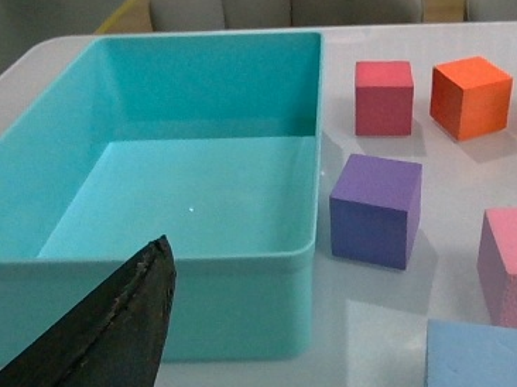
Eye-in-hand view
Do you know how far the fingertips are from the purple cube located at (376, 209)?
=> roughly 305 millimeters
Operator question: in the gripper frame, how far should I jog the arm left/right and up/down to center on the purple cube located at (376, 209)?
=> 19 millimeters right and 192 millimeters down
